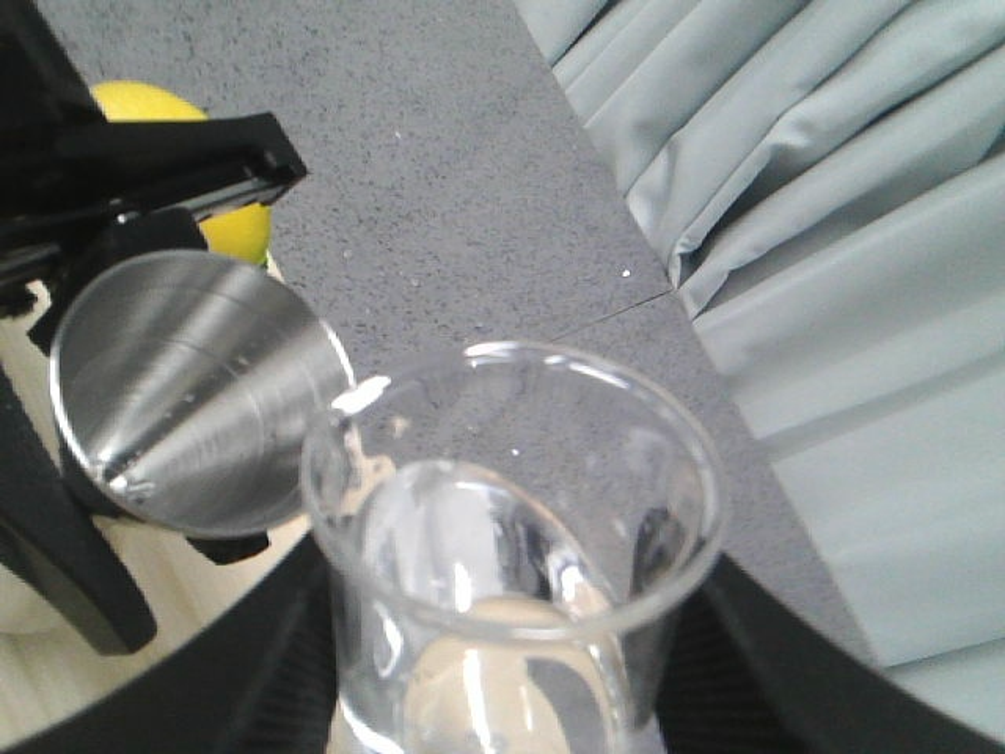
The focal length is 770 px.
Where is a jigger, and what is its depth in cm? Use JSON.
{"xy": [193, 369], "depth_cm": 12.6}
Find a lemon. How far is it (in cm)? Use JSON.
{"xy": [236, 234], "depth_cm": 28.0}
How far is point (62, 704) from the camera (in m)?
0.23
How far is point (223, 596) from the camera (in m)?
0.28
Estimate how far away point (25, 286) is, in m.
0.16
